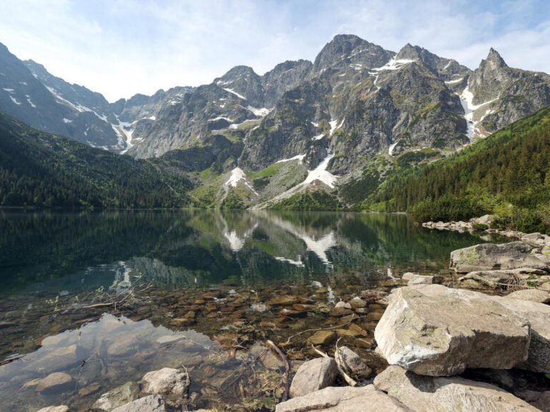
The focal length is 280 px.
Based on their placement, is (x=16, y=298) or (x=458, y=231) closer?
(x=16, y=298)

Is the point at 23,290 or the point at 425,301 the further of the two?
the point at 23,290

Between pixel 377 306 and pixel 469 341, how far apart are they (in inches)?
505

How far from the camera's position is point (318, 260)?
1671 inches

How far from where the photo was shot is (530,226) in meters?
59.3

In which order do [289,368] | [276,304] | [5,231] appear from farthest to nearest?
[5,231] → [276,304] → [289,368]

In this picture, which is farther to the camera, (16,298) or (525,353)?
(16,298)

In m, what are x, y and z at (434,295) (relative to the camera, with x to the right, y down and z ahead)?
(6.39, 3.62, 11.68)

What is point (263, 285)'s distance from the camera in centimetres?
2832

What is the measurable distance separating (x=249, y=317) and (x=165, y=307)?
6.94 meters

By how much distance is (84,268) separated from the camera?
33.8 metres

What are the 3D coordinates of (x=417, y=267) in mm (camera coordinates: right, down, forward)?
(17678, 7733, 36147)

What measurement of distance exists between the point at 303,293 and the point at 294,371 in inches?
512

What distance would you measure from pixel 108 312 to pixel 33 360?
6756 millimetres

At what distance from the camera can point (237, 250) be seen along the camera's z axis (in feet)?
173

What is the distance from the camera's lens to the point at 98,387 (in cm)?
1115

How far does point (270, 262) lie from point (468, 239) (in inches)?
1761

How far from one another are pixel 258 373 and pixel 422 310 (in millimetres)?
7264

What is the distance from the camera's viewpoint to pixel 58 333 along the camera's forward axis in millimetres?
15738

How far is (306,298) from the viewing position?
23675 millimetres

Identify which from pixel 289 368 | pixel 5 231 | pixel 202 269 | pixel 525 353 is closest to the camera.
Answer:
pixel 525 353

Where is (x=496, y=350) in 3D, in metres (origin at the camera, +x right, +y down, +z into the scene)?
(6.79, 4.48, 9.02)

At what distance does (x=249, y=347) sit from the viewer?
14621 millimetres
